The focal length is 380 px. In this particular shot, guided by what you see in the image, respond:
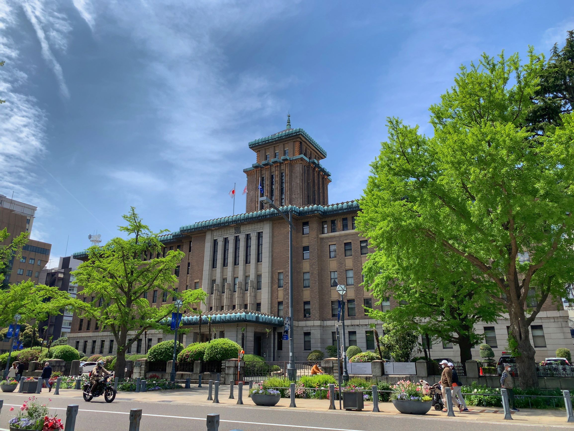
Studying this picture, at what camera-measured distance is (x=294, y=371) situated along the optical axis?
69.8 feet

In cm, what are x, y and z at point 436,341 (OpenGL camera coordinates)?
(1426, -1193, -3644)

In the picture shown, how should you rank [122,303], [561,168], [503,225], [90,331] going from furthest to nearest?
1. [90,331]
2. [122,303]
3. [503,225]
4. [561,168]

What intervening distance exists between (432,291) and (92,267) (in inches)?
914

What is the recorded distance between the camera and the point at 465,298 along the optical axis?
811 inches

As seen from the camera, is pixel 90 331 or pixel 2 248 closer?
pixel 2 248

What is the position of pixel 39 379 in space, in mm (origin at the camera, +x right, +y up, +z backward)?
(-14237, -9446, -22062)

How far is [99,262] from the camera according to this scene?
91.0 ft

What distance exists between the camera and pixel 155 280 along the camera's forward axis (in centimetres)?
2897

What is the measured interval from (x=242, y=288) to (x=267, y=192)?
18966 millimetres

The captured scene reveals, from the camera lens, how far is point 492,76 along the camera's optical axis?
18.7 metres

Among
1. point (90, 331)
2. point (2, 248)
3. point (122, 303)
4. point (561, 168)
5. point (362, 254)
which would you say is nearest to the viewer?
point (561, 168)

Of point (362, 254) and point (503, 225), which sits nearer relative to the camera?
point (503, 225)

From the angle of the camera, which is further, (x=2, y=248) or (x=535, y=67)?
(x=2, y=248)

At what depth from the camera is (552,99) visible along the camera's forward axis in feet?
72.7

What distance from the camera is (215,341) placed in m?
30.4

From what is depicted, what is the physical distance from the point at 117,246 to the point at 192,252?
27.3 m

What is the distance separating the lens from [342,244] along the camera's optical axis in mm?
47219

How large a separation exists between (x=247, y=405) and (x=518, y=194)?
46.9 ft

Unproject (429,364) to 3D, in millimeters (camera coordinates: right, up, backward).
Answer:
(8085, -8459, -21734)

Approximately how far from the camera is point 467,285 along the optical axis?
67.6 feet

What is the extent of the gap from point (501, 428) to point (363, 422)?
389 cm

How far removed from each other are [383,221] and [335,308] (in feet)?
98.4
